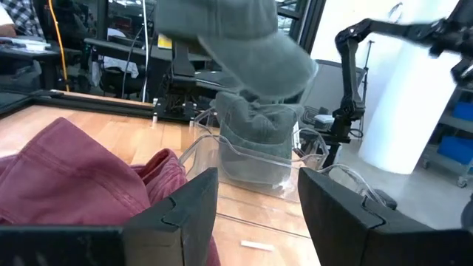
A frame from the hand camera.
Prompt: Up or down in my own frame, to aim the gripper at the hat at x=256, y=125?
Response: down

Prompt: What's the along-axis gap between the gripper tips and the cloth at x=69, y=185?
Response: 81 millimetres

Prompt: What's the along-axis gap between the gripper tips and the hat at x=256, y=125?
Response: 310 millimetres

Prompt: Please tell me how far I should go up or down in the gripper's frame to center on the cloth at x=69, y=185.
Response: 55 millimetres down

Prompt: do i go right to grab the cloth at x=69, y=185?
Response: nope

